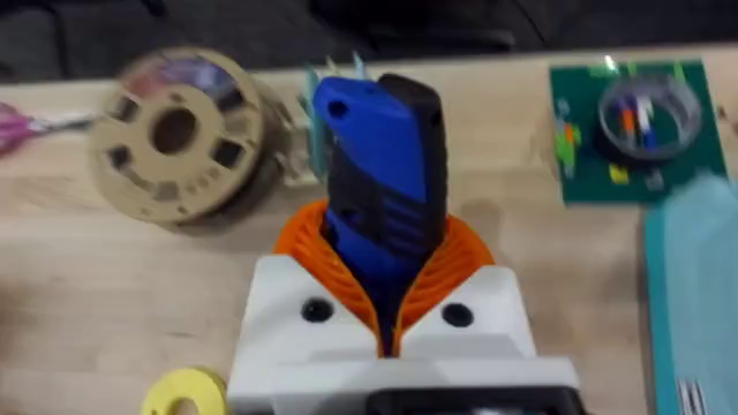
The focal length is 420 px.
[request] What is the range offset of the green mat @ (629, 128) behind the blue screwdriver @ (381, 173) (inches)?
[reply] roughly 10.6 inches
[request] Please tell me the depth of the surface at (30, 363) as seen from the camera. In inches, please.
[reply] roughly 18.4 inches
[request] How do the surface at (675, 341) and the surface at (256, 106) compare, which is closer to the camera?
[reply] the surface at (675, 341)
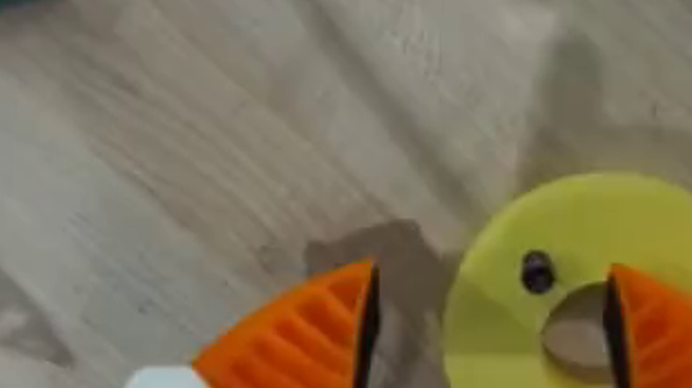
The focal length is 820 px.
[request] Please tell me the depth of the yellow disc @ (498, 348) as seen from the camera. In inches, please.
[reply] roughly 8.5 inches
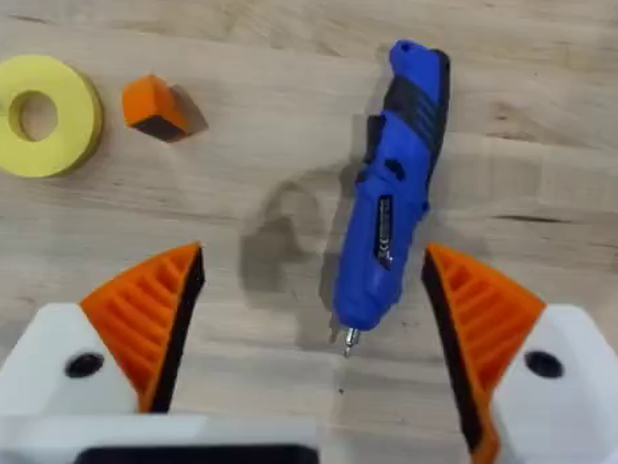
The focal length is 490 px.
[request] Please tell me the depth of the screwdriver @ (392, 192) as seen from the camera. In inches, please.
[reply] roughly 13.1 inches
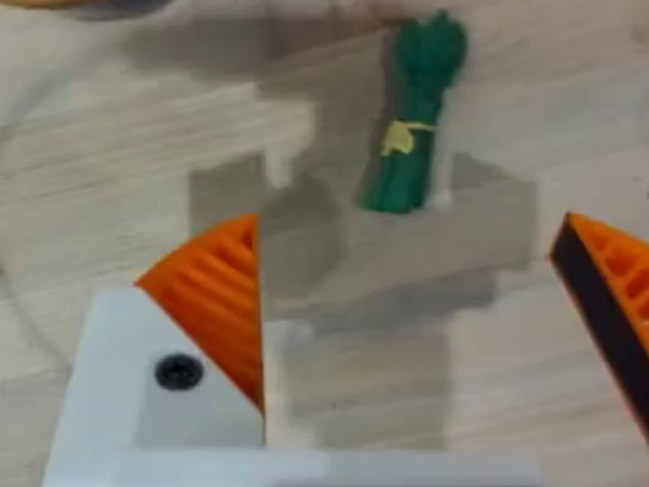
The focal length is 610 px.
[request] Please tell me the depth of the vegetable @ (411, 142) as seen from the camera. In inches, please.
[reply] roughly 12.7 inches
